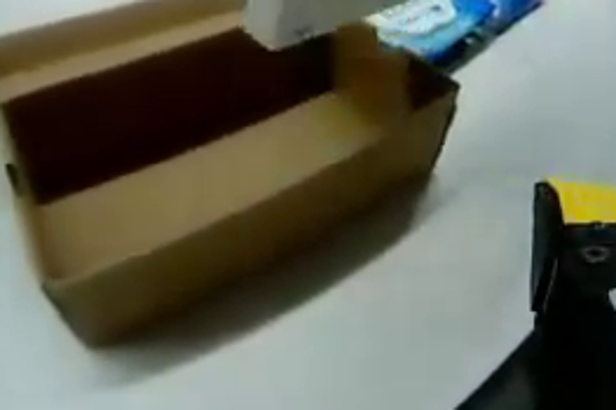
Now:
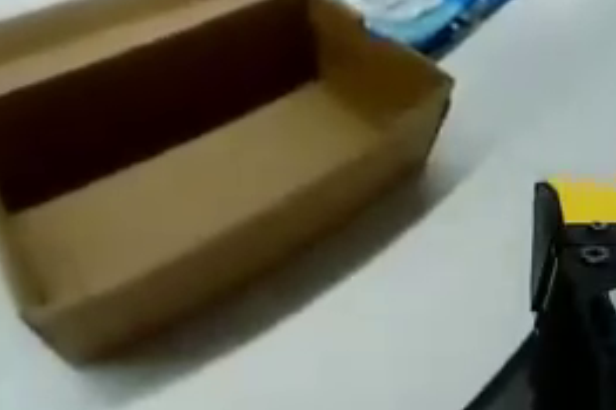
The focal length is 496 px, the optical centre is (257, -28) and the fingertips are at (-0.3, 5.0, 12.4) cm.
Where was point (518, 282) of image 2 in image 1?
[519, 281]
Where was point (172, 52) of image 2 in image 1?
[196, 58]
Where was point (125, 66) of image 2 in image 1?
[151, 69]
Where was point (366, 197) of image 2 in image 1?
[376, 195]
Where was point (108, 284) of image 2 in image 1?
[128, 261]
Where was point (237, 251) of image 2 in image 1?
[251, 235]
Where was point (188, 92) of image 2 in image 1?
[210, 95]
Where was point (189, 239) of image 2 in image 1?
[207, 230]
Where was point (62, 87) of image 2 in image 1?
[92, 86]
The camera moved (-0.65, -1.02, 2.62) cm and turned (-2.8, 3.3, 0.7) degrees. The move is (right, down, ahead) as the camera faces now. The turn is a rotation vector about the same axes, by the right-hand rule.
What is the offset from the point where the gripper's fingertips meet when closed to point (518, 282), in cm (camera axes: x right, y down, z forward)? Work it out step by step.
Match in image 1: (519, 281)
Lens distortion: too large to triangulate
Estimated depth ≈ 24.9 cm
Right of the camera ≈ 17.5 cm
Down from the camera ≈ 20.7 cm
From the fingertips = (right, down, depth) - fingertips = (17.5, 20.7, 24.9) - (-0.3, 5.0, 12.4) = (17.8, 15.7, 12.5) cm
If I closed now, would that point be between the fingertips? no
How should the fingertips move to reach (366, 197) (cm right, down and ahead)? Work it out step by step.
Match in image 1: (376, 195)
Lens distortion: large, but it mostly cancels out here
Corrected for the turn = (376, 195) rotated by (2.8, -3.3, -0.7) degrees = (347, 163)
Parallax in y = 163 - 197 = -34 px
Pixels from centre = 163 - (-28) = 191 px
Depth = (focal length · move down - pixels from centre · move ahead) / parallax = (496 · (-1.02) - 191 · 2.62) / (-34) = (-505.92 - 500.42) / (-34) = -1006.34 / (-34) = 29.6 cm
Right of the camera ≈ 7.2 cm
Down from the camera ≈ 14.8 cm
From the fingertips = (right, down, depth) - fingertips = (7.2, 14.8, 29.6) - (-0.3, 5.0, 12.4) = (7.5, 9.8, 17.2) cm
If I closed now, would that point be between the fingertips? no
